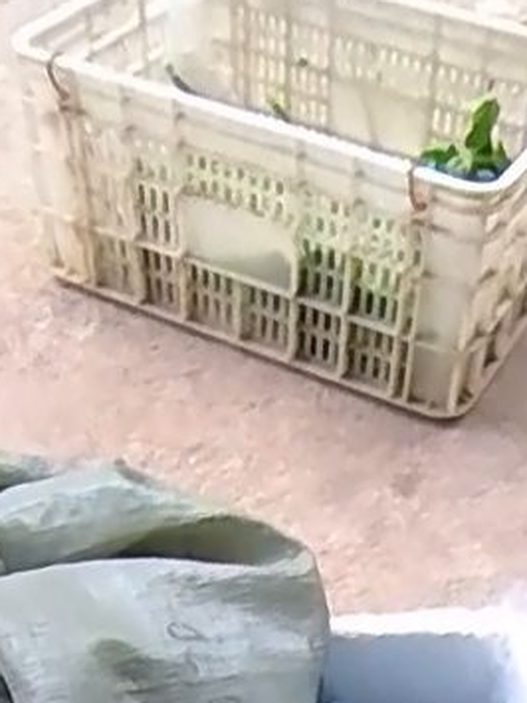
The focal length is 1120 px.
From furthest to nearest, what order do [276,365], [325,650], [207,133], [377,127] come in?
[377,127]
[276,365]
[207,133]
[325,650]

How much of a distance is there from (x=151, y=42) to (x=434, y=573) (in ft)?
2.550

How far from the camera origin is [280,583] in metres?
0.833

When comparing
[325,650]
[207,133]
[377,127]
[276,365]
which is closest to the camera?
[325,650]

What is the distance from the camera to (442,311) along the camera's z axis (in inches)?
46.94

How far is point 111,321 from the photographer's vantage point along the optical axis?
143.1 centimetres

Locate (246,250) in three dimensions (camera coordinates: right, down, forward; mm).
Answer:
(-18, -113, 1308)

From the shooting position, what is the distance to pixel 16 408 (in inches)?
53.68

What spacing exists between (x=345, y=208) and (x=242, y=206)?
0.444 feet

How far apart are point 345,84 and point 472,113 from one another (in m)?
0.184

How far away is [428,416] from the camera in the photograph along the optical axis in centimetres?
127.1

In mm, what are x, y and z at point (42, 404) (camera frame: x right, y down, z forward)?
(-262, 65, 1369)

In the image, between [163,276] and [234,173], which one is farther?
[163,276]

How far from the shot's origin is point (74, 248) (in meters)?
1.448

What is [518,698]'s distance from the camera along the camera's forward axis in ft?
2.620

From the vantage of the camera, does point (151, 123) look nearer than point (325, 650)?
No

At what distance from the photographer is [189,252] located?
1.350 metres

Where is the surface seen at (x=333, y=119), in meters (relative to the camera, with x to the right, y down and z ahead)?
(0.096, -0.306, 1.547)

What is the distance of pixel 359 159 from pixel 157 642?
0.552 m

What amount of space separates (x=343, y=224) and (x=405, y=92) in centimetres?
34.5

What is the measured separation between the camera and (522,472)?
1211 millimetres

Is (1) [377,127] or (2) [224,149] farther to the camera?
(1) [377,127]

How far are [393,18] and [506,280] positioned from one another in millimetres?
352
